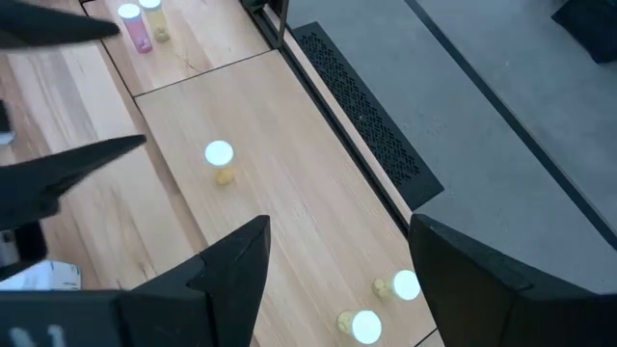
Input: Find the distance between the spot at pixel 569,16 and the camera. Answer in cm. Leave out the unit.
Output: 201.2
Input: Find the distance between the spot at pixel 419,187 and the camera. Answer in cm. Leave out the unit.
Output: 77.4
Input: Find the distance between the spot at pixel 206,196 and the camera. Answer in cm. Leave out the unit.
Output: 35.2
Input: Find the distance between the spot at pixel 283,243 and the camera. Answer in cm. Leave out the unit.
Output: 34.7
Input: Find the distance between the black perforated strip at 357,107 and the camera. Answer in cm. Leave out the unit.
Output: 83.1
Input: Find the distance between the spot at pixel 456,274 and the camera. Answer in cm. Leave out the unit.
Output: 7.5
